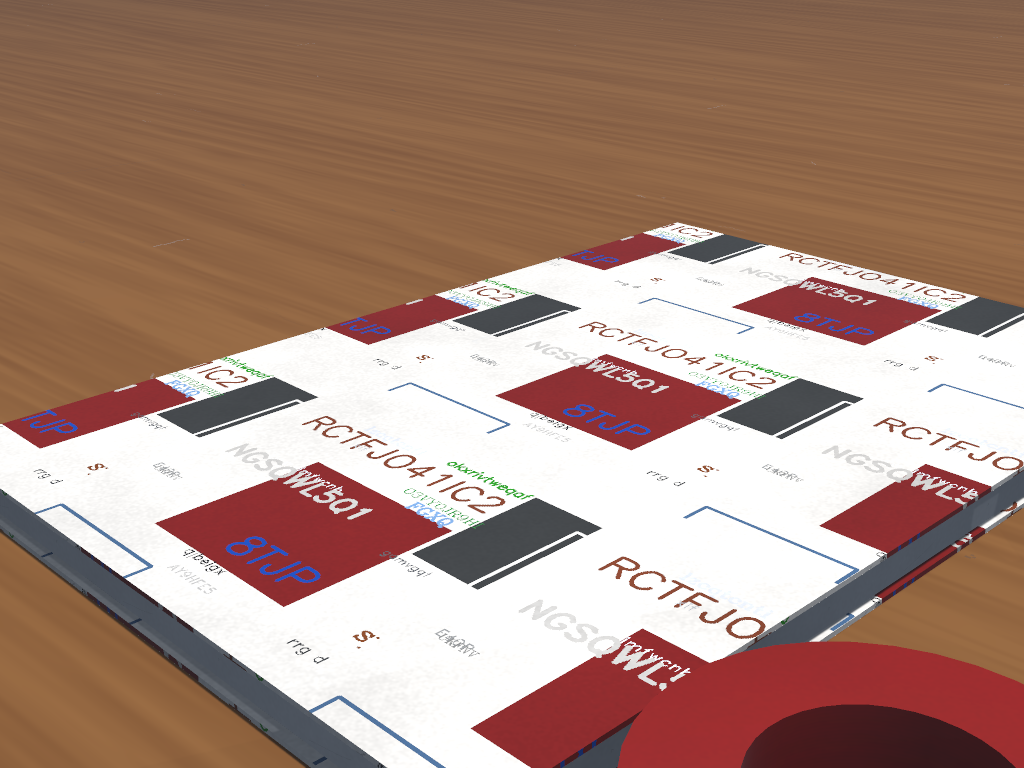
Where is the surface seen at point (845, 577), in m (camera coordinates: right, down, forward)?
(0.052, 0.030, 0.211)

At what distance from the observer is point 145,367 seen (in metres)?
0.320

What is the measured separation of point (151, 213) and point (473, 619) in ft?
0.939

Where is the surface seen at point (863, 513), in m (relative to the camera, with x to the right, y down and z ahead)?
(0.060, 0.022, 0.231)

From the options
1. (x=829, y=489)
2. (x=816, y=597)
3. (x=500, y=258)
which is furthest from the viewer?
(x=500, y=258)

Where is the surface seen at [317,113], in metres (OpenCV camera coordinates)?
(-0.086, -0.119, 0.602)

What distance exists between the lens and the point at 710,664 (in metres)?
0.173

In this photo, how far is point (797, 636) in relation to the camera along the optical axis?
208 millimetres

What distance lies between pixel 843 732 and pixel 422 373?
5.70 inches

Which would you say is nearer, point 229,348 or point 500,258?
point 229,348

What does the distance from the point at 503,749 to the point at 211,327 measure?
0.198 meters

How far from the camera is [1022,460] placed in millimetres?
250

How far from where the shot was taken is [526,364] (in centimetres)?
29.5

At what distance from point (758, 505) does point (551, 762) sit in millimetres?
78

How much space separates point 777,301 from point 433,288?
96 millimetres

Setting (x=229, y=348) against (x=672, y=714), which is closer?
(x=672, y=714)

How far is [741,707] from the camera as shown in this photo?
0.164 metres

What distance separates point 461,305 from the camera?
332mm

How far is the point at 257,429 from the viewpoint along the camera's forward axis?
26.4 cm

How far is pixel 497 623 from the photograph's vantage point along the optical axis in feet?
0.655

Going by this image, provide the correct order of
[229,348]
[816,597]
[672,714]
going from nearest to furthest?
1. [672,714]
2. [816,597]
3. [229,348]

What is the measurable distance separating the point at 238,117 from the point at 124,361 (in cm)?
29.3

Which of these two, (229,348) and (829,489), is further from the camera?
(229,348)
